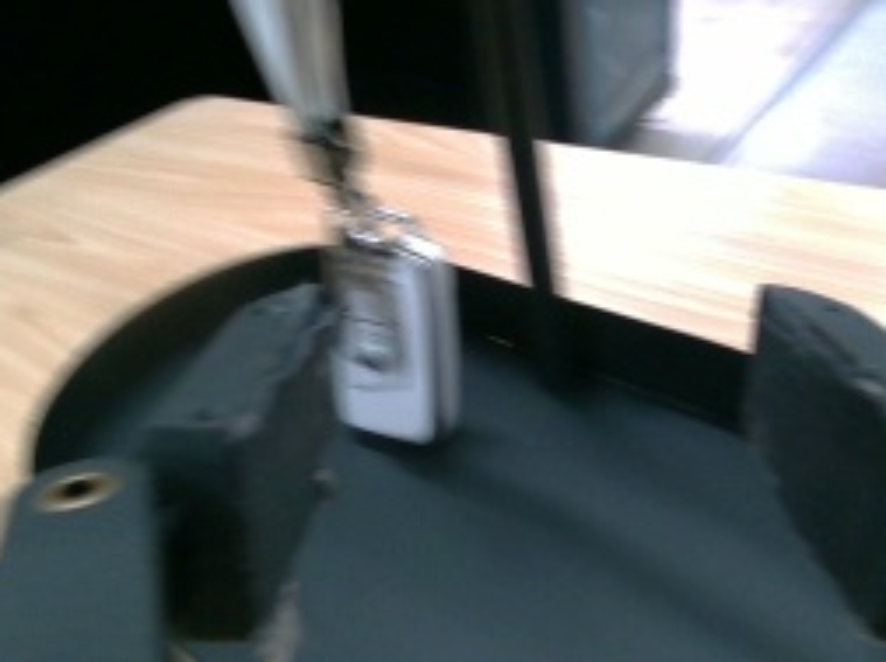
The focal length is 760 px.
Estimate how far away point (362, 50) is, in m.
1.42
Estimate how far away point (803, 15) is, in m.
2.40
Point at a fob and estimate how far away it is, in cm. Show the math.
Pixel: (393, 362)
Opposite edges: (387, 210), (401, 438)
Span in pixels = √((401 - 387)² + (438 - 210)²) = 228 px
Physical span ≈ 7.2 cm
Distance = focal length × physical span / span in pixels = 760 × 7.2 / 228 = 24.0 cm
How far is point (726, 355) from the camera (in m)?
0.22
